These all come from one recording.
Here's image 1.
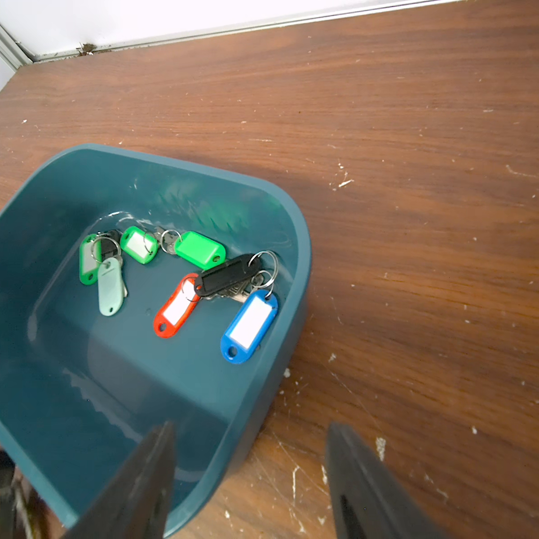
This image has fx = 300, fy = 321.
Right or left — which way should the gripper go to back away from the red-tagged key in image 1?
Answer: right
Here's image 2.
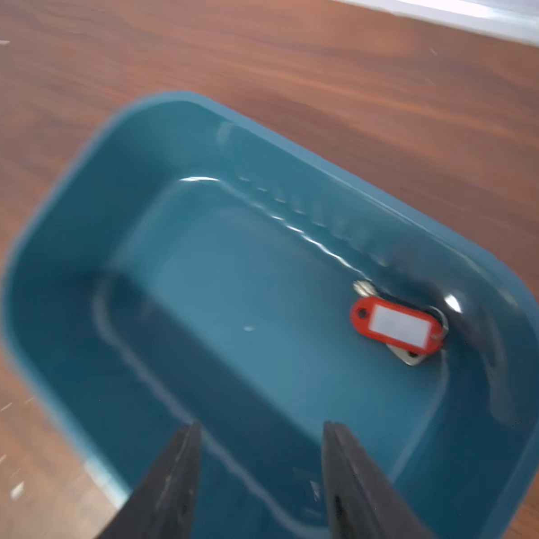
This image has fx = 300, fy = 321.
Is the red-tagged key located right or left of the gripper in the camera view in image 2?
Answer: right
